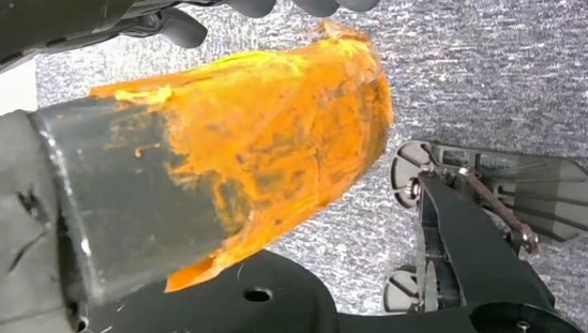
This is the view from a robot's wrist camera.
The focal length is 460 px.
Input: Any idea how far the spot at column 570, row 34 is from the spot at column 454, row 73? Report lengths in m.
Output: 0.142 m.
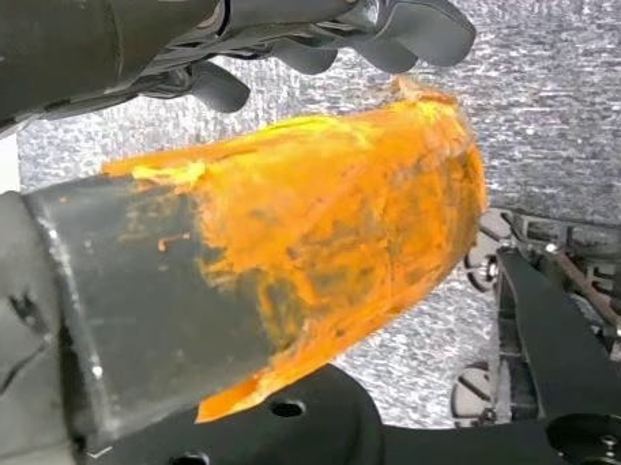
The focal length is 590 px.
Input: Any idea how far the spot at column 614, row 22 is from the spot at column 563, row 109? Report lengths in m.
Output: 0.098 m.
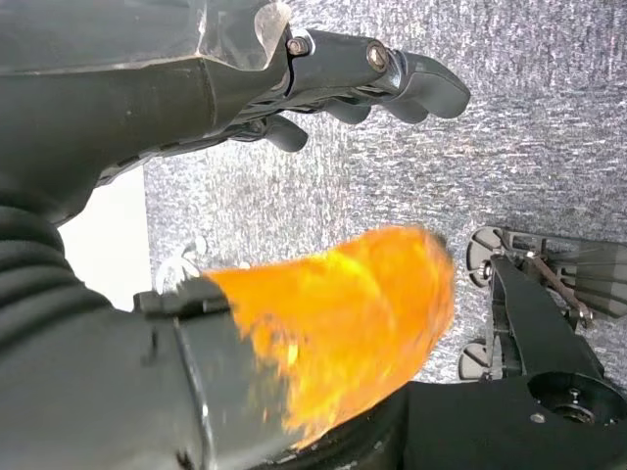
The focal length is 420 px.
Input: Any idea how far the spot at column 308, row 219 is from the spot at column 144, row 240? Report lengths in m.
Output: 0.784 m.
